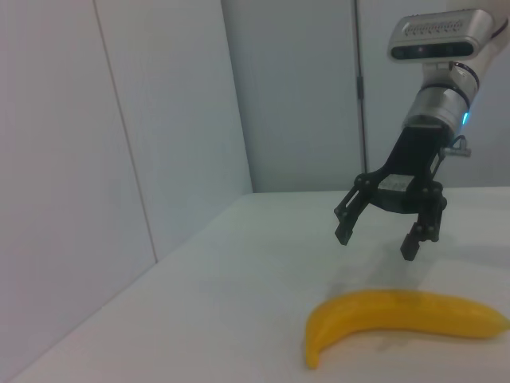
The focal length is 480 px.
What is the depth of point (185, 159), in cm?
80.1
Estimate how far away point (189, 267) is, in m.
0.702
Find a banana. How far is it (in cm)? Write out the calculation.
Position in the image: (398, 318)
Opposite edges: (305, 335), (484, 304)
Apparent span = sqrt((484 - 305)^2 + (335 - 304)^2) = 182 px
Actual span ≈ 17.1 cm
Depth = focal length * actual span / apparent span = 480 * 17.1 / 182 = 45.1 cm
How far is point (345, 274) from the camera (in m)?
0.605
